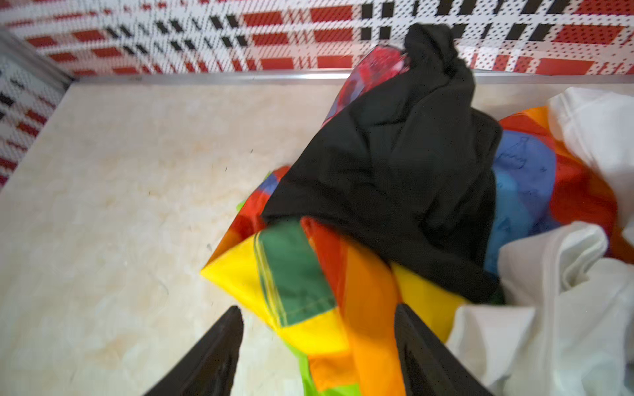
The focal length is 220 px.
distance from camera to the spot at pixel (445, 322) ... 13.7 cm.
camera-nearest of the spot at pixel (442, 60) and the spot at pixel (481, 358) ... The spot at pixel (481, 358).
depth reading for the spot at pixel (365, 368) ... 13.0 cm.
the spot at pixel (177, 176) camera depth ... 35.9 cm.
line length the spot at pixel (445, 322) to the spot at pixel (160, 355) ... 31.9 cm.
